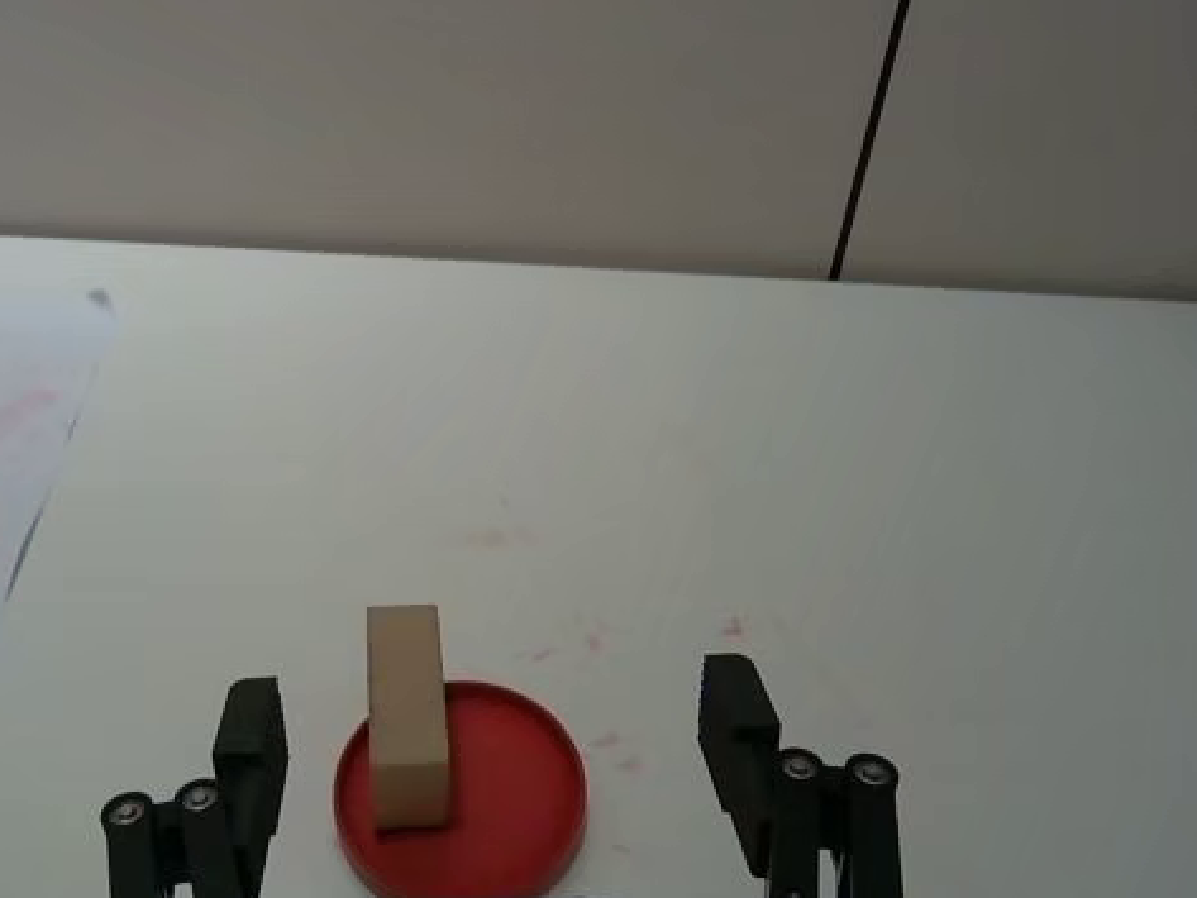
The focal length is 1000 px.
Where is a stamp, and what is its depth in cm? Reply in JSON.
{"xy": [406, 714], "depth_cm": 26.0}
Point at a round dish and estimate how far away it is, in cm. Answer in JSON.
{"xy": [532, 815], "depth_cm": 26.9}
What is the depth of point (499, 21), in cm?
40.2
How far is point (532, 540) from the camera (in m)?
0.341
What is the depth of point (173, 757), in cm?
28.1
